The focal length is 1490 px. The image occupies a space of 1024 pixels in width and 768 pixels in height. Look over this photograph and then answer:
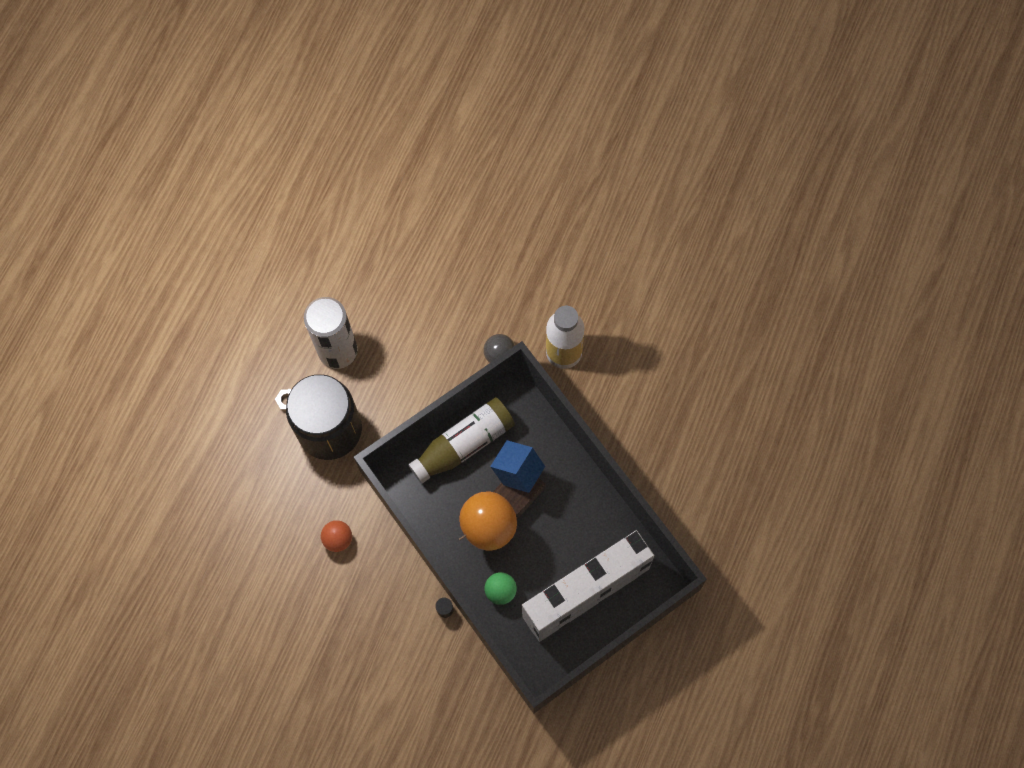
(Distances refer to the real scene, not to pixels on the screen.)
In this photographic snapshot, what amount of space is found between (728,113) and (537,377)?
0.487 meters

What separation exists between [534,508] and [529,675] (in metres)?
0.212

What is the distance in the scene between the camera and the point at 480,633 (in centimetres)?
178.5

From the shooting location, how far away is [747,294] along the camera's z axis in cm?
199.5

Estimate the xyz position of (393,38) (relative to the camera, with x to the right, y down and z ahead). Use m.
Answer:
(-0.169, -0.493, 2.124)

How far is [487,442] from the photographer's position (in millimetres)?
1905

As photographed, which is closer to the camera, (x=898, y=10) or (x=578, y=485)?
(x=578, y=485)

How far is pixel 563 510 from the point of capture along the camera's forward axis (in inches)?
74.96

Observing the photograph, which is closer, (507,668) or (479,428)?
(507,668)

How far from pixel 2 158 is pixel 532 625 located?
3.252 ft

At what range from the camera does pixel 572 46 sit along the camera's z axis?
211.5 cm

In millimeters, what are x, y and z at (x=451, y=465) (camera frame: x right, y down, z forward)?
(-77, 104, 1893)

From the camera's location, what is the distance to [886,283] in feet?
6.551

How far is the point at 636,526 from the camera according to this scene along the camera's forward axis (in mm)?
1896

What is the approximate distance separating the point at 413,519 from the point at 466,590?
114 mm

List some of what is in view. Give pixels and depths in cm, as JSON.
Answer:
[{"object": "bottle", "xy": [564, 338], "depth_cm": 187.0}, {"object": "ball", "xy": [497, 346], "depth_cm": 193.2}]

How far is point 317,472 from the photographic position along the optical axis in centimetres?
192.7
